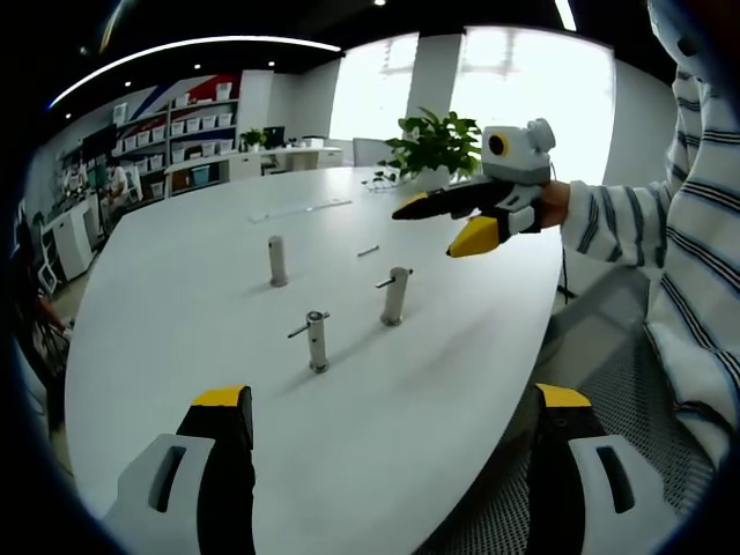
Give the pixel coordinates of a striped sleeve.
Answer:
[623,222]

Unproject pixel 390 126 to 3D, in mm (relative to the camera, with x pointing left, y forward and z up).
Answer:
(-40, 2926, 2182)

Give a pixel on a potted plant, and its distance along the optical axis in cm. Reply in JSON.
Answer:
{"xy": [434, 145], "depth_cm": 81.8}

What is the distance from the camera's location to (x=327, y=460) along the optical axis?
14.2cm

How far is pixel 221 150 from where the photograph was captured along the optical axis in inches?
133.83

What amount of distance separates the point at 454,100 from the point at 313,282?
2836mm

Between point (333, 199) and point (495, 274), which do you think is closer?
point (495, 274)

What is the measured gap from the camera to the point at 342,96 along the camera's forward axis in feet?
10.73

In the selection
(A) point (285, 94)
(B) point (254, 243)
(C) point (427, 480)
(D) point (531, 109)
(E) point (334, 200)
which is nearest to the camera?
(C) point (427, 480)

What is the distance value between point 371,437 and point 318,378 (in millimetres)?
72

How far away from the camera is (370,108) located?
3.02m

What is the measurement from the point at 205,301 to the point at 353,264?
229mm

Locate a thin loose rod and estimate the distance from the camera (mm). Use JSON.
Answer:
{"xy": [368, 251], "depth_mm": 419}

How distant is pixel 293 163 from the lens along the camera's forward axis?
129.75 inches

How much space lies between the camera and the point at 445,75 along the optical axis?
2006 millimetres

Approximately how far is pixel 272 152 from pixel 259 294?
3.12 metres

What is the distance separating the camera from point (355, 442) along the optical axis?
15.9 centimetres

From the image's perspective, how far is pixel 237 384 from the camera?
17.8 centimetres

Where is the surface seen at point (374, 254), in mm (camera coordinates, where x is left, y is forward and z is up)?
(23, 414, 47)

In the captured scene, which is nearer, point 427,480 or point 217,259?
point 427,480
